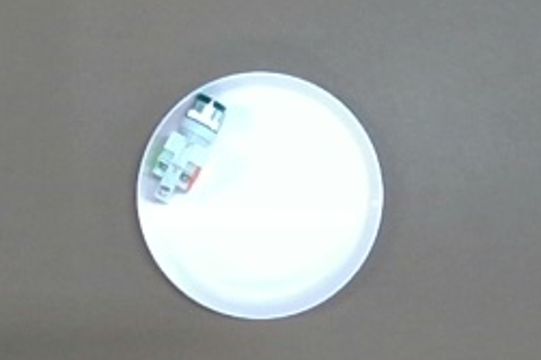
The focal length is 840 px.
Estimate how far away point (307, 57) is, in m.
0.64
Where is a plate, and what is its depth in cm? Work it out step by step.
Location: (272, 227)
Opposite edges: (136, 195), (382, 195)
Size in the image = 382 - 136 = 246 px
Real size ≈ 18.6 cm
Distance from the camera = focal length × real size / size in the image = 840 × 18.6 / 246 = 63.5 cm
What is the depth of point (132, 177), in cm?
64.1
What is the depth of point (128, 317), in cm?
65.1
